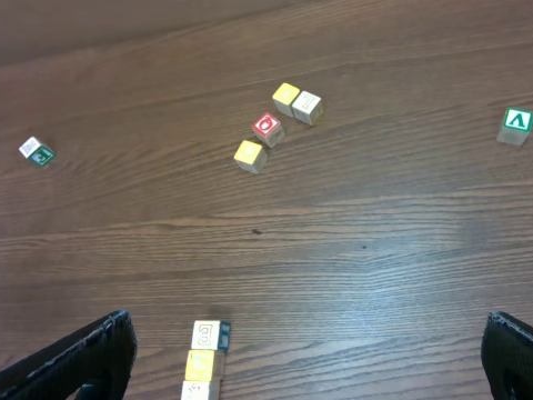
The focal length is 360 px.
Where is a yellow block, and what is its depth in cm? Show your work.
Pixel: (204, 360)
Opposite edges: (187, 364), (222, 367)
Span in pixels = √((222 − 187)² + (367 − 364)²) = 35 px
Actual span ≈ 3.8 cm
Depth = focal length × actual span ÷ span in pixels = 360 × 3.8 ÷ 35 = 39.1 cm
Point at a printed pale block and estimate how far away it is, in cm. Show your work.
Pixel: (308, 107)
Opposite edges: (295, 102), (322, 114)
Span in pixels = √((322 − 295)² + (114 − 102)²) = 30 px
Actual span ≈ 4.1 cm
Depth = focal length × actual span ÷ span in pixels = 360 × 4.1 ÷ 30 = 49.2 cm
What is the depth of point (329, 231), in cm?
44.0
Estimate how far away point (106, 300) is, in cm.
46.5
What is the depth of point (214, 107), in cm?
55.6
